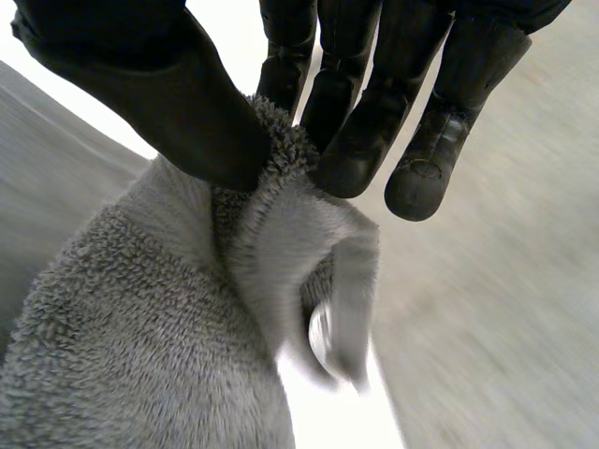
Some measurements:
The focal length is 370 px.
Query: If I'm looking through this camera, how far away is the surface at 562,134 in centimetres? No need to be exact. Say it as you would aloud.
Result: Fifty-five centimetres.
Query: Which has the larger distance to the camera, the surface at 504,99 or the surface at 584,363?
Result: The surface at 504,99.
Query: Now find how far the surface at 549,391 is from the surface at 562,134. [centimetres] No need to be exact. Say it as you would aloud.
Result: Thirty-seven centimetres.
Query: What's the range from the camera to the surface at 489,329 in centimetres? No need to be exact. Say it as you would aloud.
Result: Fifty-three centimetres.
Query: The surface at 395,265 vs the surface at 549,391: is the first one nearer the camera? (yes/no)
Result: No.
Query: Please report the distance between the lens and the surface at 543,311. [centimetres] No need to be exact. Say it as you would aloud.
Result: Fifty centimetres.
